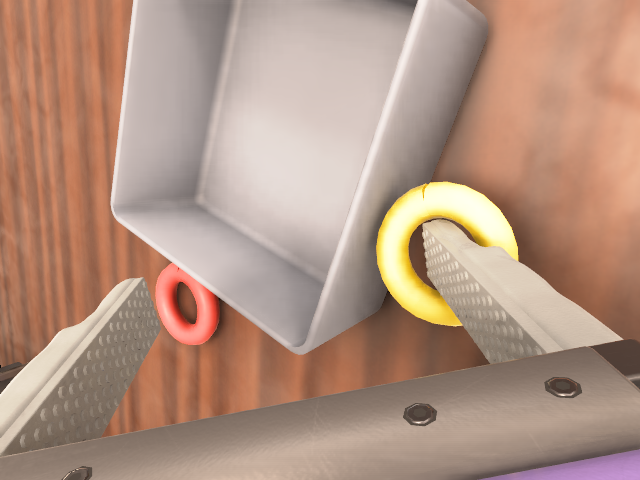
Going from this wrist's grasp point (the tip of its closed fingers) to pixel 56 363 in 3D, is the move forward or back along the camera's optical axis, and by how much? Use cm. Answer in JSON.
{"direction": "back", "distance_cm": 6.2}

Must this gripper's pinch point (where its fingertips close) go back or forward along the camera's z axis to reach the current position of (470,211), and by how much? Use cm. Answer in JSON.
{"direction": "back", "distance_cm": 2.0}

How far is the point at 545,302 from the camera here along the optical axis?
0.108 meters

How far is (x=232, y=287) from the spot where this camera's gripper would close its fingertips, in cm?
6.3

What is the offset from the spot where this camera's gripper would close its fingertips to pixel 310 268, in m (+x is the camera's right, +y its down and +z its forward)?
(0.007, 0.002, 0.092)

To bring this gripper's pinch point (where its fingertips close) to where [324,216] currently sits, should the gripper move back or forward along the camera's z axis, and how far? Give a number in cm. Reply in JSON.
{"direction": "forward", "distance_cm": 8.1}

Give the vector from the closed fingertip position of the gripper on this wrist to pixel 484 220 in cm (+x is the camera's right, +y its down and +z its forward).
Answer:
(7.1, -2.2, -2.2)

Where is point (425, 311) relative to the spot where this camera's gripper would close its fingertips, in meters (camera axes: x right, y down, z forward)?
(0.054, 0.013, -0.002)

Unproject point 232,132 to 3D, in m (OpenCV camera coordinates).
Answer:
(-0.057, -0.070, 0.297)

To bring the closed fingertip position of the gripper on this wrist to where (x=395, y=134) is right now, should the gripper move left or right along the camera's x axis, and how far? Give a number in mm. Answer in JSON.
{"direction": "right", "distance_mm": 41}

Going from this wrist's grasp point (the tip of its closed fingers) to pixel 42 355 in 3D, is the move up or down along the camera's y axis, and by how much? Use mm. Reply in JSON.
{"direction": "down", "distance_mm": 18}

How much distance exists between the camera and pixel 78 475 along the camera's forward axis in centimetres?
6.6

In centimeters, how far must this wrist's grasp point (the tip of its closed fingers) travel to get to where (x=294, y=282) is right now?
7.7

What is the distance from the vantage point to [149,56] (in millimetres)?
251

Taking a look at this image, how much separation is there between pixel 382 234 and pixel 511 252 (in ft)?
0.166

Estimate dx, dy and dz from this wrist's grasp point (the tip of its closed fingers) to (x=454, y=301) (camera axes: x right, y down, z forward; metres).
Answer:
(0.057, 0.005, -0.033)

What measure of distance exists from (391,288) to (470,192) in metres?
0.051

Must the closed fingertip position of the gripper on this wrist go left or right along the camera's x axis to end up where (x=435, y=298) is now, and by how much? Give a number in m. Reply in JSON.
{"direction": "right", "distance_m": 0.058}

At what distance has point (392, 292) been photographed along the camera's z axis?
0.192 meters

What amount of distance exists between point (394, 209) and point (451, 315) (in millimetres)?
47
